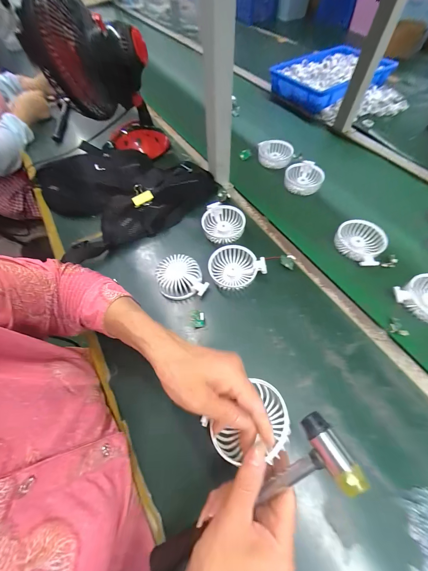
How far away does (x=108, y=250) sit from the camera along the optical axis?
49.2 cm

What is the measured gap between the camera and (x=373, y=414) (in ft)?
1.062

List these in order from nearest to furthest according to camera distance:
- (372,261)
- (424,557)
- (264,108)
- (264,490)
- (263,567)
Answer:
(263,567), (264,490), (424,557), (372,261), (264,108)

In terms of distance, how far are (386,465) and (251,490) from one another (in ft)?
0.739

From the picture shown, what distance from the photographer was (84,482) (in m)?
0.233

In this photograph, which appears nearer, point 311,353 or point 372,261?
point 311,353

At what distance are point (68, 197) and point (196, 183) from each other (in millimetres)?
323

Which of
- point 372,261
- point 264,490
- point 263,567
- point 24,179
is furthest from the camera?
point 24,179

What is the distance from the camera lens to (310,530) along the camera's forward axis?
0.282 meters

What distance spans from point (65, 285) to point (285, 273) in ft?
1.167

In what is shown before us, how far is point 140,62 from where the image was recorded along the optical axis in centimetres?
47.9

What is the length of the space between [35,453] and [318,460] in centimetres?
25.6

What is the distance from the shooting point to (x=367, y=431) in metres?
0.315

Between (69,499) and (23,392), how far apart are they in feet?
0.364

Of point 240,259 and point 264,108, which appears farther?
point 264,108

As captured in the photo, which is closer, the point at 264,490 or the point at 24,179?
the point at 264,490

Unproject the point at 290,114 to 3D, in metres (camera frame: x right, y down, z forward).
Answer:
(0.275, -0.610, 0.809)

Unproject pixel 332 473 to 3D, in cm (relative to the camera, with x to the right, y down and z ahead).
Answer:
(10.1, 15.9, 19.2)

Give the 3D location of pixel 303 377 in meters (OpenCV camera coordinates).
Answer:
(0.140, 0.144, 0.354)

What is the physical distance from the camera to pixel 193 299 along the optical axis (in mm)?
430

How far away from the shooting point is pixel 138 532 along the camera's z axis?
31.2 centimetres

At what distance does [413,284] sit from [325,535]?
0.398 meters

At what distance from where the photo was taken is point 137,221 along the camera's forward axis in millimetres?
490
